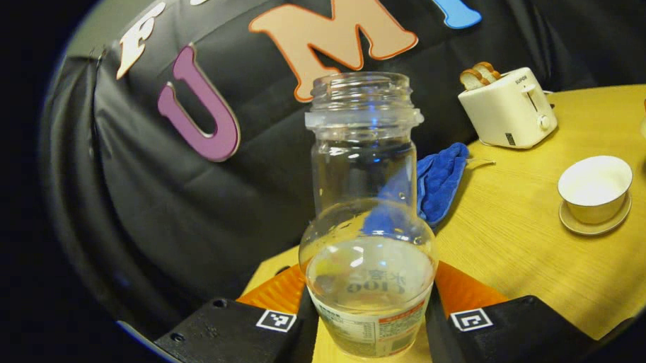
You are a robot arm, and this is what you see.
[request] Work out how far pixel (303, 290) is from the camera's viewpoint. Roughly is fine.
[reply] around 4 in
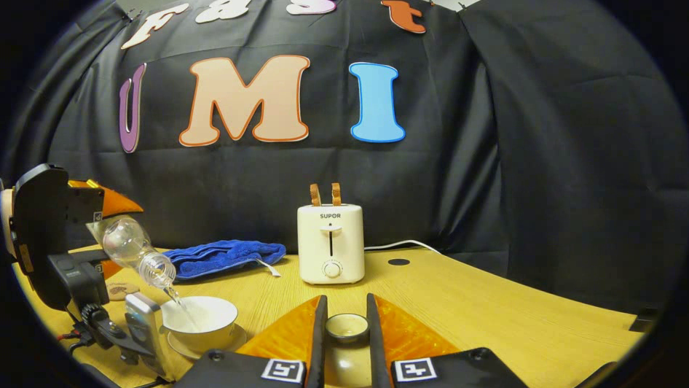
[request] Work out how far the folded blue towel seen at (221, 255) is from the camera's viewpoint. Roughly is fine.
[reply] around 19 in
